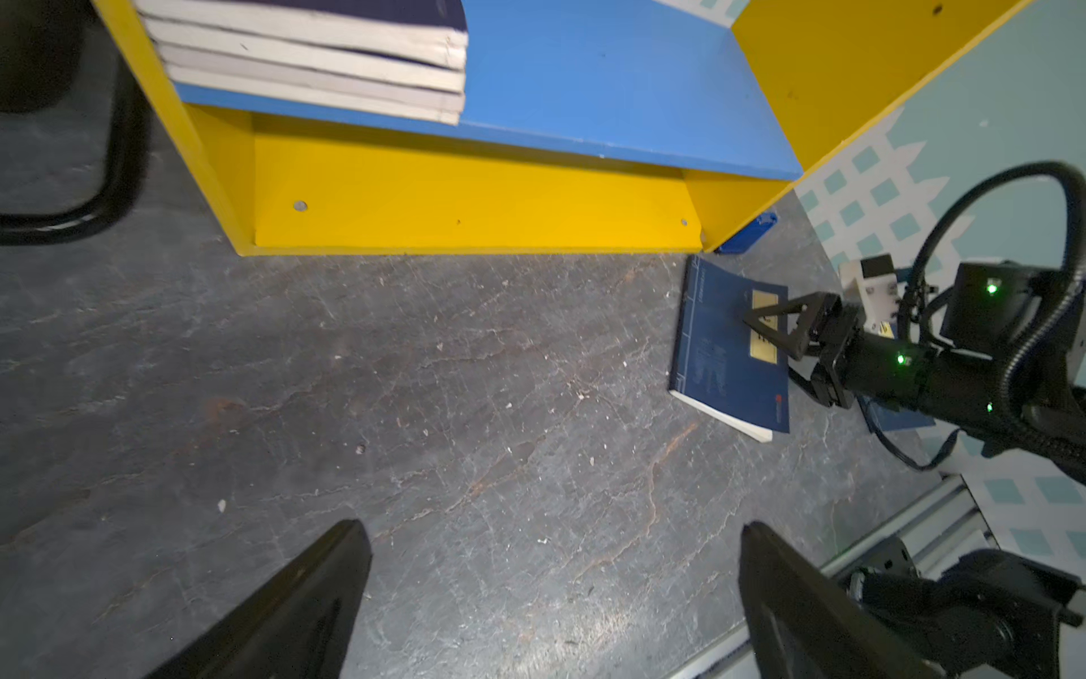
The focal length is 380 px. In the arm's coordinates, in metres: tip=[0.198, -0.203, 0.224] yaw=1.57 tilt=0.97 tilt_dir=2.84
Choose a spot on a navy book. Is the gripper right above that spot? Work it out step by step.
Navy book: pixel (729, 371)
Where the gripper would land: (432, 529)
Offset right in the image ≈ 0.309 m
Offset up in the image ≈ 0.148 m
Image right, in the arm's axes = (cos(yaw), sin(yaw)) = (cos(1.57), sin(1.57)) = (0.001, 1.000)
Image up, in the arm's axes = (-sin(yaw), cos(yaw)) = (-1.000, 0.001)
Move = offset right × image right + offset up × image up = 0.309 × (0.001, 1.000) + 0.148 × (-1.000, 0.001) = (-0.148, 0.309) m
Goal = tip + move = (0.198, -0.203) + (-0.148, 0.309) = (0.050, 0.106) m
Length of the move = √((-0.148)² + 0.309²) = 0.343 m
Lined up (within 0.02 m)? 0.343 ≥ 0.02, so no
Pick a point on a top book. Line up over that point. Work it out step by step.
Top book: pixel (409, 29)
Where the gripper would land: (432, 529)
Offset right in the image ≈ -0.060 m
Offset up in the image ≈ 0.198 m
Image right, in the arm's axes = (cos(yaw), sin(yaw)) = (cos(1.57), sin(1.57)) = (0.001, 1.000)
Image up, in the arm's axes = (-sin(yaw), cos(yaw)) = (-1.000, 0.001)
Move = offset right × image right + offset up × image up = -0.060 × (0.001, 1.000) + 0.198 × (-1.000, 0.001) = (-0.198, -0.060) m
Goal = tip + move = (0.198, -0.203) + (-0.198, -0.060) = (0.000, -0.263) m
Length of the move = √((-0.198)² + (-0.060)²) = 0.207 m
Lined up before moving (within 0.02 m)? 0.207 ≥ 0.02, so no
